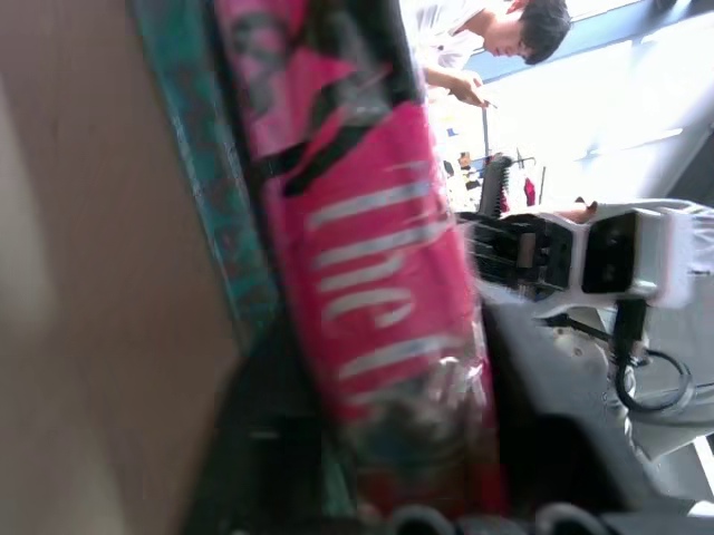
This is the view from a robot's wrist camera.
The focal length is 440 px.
Say the depth of pixel 98,146.
Answer:
The depth is 11.4 cm.
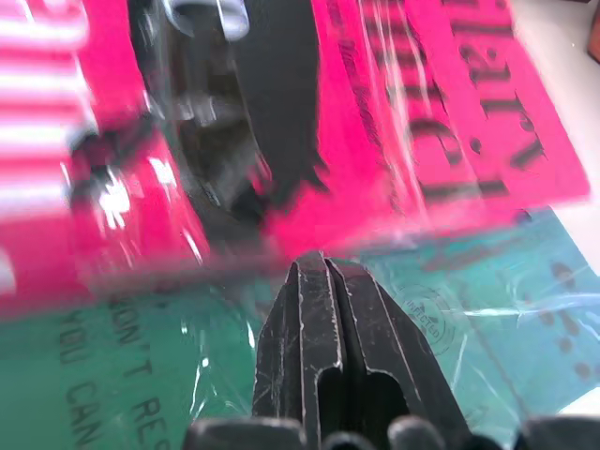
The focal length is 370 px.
Say the depth of pixel 424,273.
Answer:
The depth is 13.2 cm.
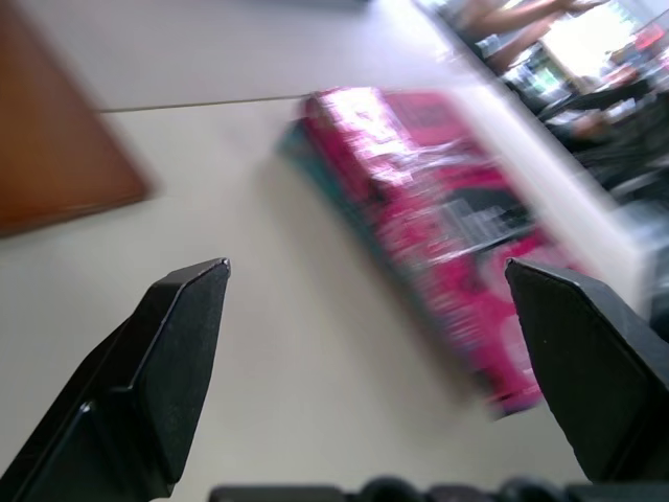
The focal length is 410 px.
Say the depth of pixel 151,414.
Answer:
The depth is 6.3 cm.
